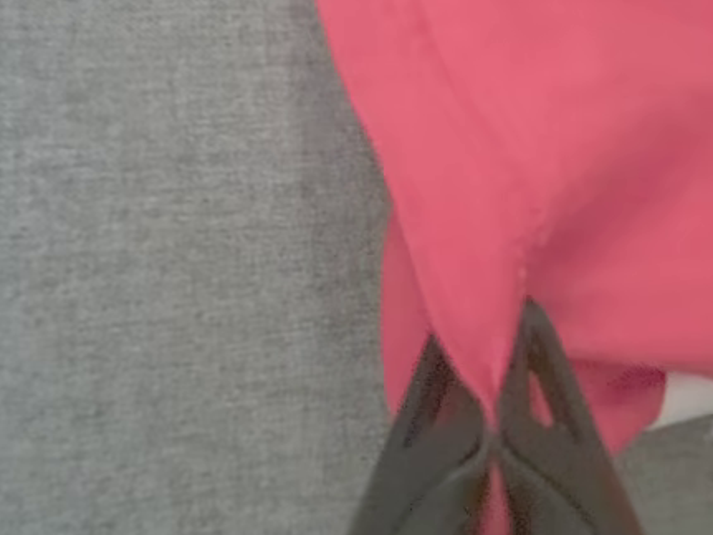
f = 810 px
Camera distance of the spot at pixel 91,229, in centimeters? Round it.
The depth is 15 centimeters.
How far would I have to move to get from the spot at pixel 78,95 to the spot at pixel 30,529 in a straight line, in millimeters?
About 75 millimeters.
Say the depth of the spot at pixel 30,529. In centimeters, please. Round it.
It's roughly 14 centimeters from the lens.
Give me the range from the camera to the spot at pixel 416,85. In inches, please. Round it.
It's 6 inches away.
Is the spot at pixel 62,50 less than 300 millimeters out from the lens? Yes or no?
Yes
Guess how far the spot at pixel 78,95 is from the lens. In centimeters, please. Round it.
Its depth is about 15 centimeters.
